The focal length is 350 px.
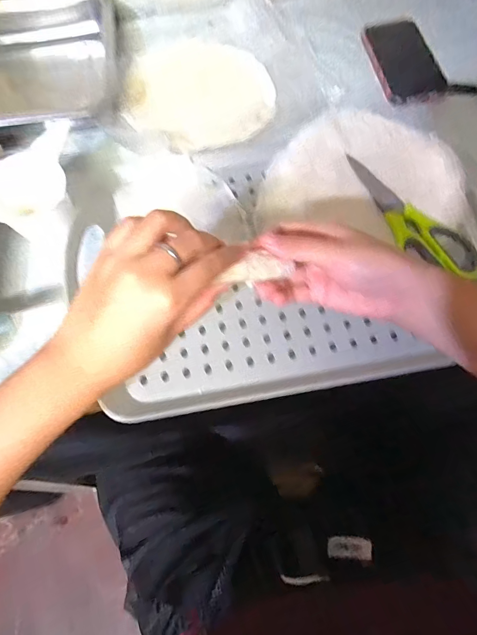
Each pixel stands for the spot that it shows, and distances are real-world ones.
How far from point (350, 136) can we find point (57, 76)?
43.2 centimetres

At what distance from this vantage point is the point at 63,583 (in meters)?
0.904

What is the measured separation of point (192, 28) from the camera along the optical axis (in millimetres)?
534

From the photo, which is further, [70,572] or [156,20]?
[70,572]

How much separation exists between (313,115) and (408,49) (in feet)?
0.640

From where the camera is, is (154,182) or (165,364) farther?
(154,182)

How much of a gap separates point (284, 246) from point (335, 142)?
24.6 centimetres

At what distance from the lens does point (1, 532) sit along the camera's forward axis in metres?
0.928

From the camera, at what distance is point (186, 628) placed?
402mm

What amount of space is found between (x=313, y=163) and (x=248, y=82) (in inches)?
6.83

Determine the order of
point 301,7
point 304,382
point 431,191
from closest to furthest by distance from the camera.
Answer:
point 304,382 < point 431,191 < point 301,7

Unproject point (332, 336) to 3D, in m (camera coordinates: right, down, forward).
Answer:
(0.095, 0.019, 0.354)

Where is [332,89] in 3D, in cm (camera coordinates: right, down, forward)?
(12.4, -30.2, 46.2)

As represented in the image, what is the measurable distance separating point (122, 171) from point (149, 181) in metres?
0.034

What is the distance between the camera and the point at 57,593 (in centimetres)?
89.7

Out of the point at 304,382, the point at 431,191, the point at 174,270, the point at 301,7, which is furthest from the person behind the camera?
the point at 301,7

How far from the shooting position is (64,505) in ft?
3.137

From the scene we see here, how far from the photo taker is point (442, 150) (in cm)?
40.1

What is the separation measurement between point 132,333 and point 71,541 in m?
1.006

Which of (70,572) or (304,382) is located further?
(70,572)

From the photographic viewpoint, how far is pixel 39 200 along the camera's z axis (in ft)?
1.353

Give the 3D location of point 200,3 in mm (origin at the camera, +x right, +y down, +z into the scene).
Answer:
(-59, -494, 549)

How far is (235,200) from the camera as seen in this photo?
0.414 meters
